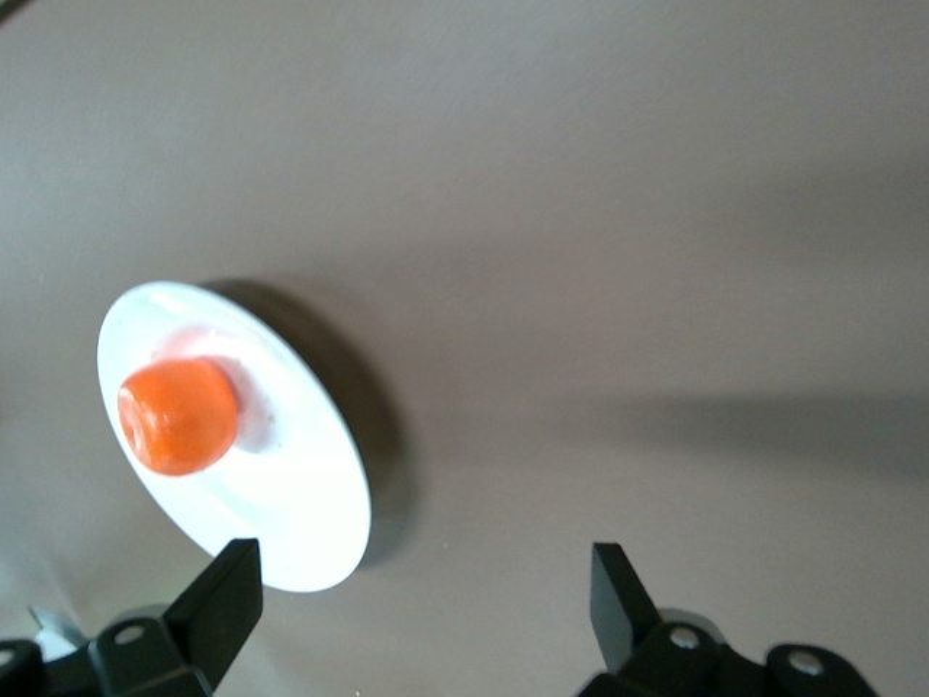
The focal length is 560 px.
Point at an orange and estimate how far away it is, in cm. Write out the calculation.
Position in the image: (179, 407)
Endpoints: (162, 362), (198, 469)
Size in the image = √((198 − 162)² + (469 − 362)²) = 113 px
Actual size ≈ 6.8 cm
Distance from the camera = focal length × actual size ÷ size in the image = 560 × 6.8 ÷ 113 = 33.7 cm
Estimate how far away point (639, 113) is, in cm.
20.5
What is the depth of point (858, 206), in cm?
18.7
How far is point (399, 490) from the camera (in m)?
0.342
